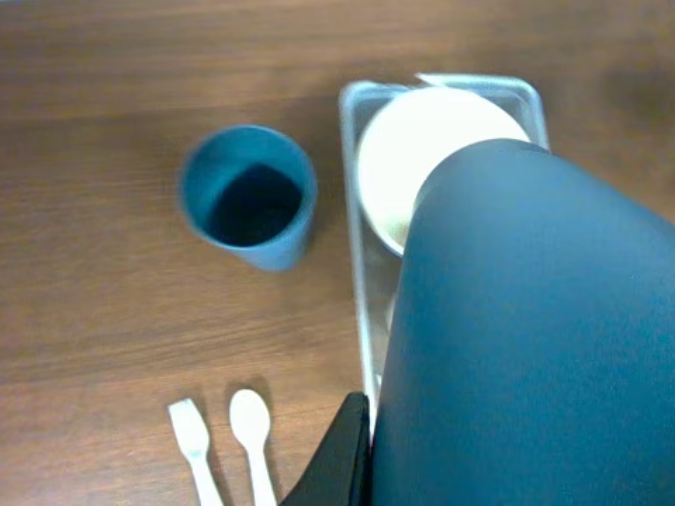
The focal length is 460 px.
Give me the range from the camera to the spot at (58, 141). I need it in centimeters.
51 cm
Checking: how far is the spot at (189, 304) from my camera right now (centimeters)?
48 cm
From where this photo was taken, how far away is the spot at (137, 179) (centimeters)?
50 cm
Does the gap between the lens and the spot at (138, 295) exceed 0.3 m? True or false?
true
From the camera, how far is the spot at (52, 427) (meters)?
0.45 m
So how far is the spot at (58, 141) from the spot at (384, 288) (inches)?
15 in
